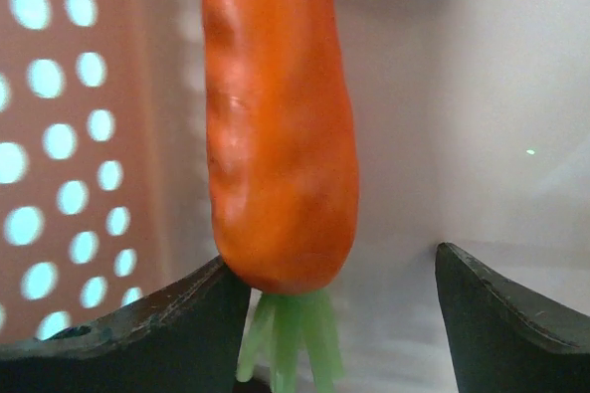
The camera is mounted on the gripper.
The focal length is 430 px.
| distance from fingertips to the toy carrot located at (281, 139) | 2.4 inches |
